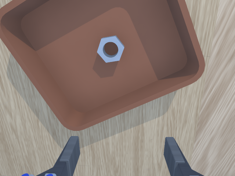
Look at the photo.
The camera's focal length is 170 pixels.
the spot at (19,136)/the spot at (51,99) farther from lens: The spot at (19,136).
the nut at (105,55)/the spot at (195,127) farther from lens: The spot at (195,127).
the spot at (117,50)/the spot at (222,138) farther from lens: The spot at (222,138).
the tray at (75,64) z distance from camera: 25.0 cm.
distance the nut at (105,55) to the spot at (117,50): 2.2 cm.
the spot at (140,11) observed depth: 22.1 cm.
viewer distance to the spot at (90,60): 24.7 cm.
